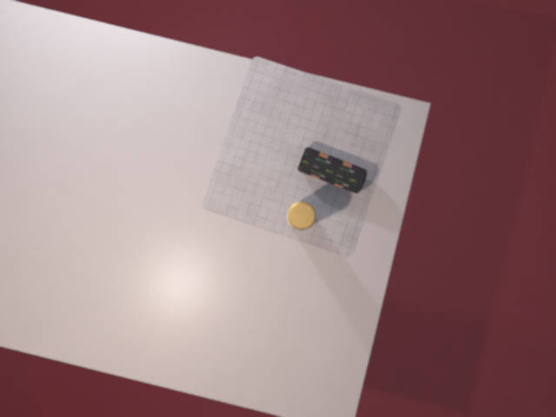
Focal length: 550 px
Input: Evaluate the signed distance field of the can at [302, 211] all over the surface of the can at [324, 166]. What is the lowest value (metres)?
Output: 0.058
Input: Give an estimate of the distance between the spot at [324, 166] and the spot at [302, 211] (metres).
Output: 0.131
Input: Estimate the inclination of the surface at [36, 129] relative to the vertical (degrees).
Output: 90
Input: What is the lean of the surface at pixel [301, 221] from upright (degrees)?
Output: 90
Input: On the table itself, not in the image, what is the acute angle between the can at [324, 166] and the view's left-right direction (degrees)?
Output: 21
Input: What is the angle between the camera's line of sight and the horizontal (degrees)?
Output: 88
